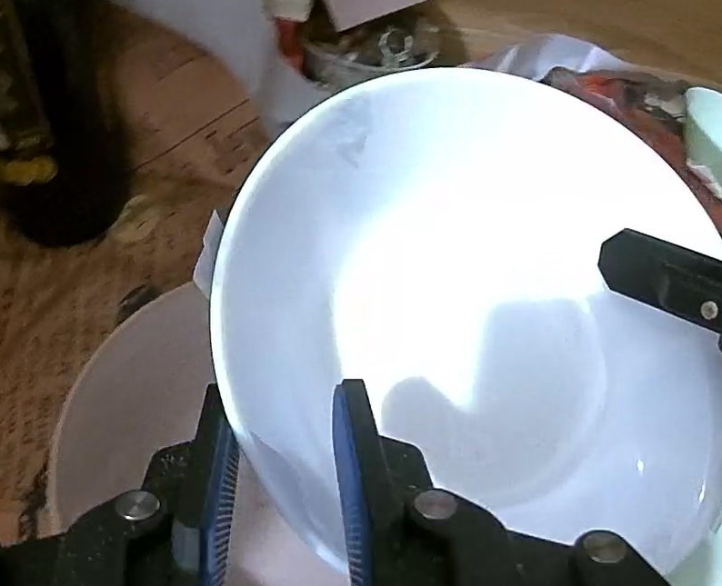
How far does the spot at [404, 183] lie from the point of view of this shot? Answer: 16.2 cm
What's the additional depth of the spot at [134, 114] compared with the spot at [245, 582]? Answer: 9.3 cm
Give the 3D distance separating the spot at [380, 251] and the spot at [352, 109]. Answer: 4.2 cm
